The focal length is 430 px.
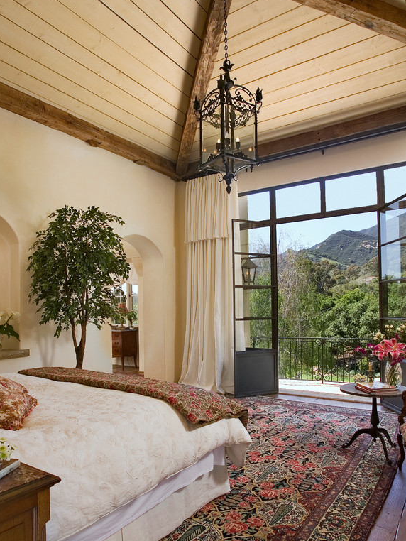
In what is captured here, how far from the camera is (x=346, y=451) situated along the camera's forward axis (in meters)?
3.56

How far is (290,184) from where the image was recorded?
6021 mm

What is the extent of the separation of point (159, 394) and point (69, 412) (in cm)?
52

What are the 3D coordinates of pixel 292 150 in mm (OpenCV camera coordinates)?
(1174, -1592, 5708)

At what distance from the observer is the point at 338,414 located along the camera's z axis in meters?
4.70

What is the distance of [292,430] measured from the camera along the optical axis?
417cm

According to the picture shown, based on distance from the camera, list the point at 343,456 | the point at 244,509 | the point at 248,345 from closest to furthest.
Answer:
the point at 244,509 < the point at 343,456 < the point at 248,345

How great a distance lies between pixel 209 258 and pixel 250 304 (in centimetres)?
88

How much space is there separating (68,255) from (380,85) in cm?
373

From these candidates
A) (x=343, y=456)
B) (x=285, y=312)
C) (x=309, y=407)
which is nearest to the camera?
(x=343, y=456)

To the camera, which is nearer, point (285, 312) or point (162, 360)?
point (162, 360)

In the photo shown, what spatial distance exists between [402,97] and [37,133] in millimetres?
4050

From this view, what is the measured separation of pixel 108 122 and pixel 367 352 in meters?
3.85

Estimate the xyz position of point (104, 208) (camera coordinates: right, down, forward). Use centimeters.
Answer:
(-124, -78, 539)

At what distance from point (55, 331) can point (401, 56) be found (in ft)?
14.6

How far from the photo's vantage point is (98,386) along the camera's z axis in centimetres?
283

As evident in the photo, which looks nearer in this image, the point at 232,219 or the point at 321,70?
the point at 321,70

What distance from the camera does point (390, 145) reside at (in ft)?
17.2

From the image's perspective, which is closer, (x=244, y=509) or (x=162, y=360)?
(x=244, y=509)

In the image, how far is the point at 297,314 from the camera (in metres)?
9.21

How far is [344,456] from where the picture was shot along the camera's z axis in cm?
345

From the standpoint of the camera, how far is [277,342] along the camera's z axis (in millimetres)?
6057

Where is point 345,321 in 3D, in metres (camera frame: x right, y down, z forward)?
(2.94, 1.05, 9.04)
